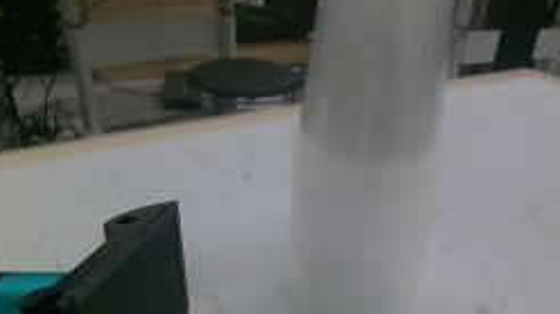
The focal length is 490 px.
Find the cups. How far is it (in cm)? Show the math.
Pixel: (366, 179)
Edges: (297, 133), (436, 146)
Size in the image = √((436 − 297)² + (146 − 133)²) = 140 px
Actual size ≈ 6.2 cm
Distance from the camera = focal length × actual size / size in the image = 490 × 6.2 / 140 = 21.7 cm
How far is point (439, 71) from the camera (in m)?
0.20
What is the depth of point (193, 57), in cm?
191.5
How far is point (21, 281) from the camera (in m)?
0.08
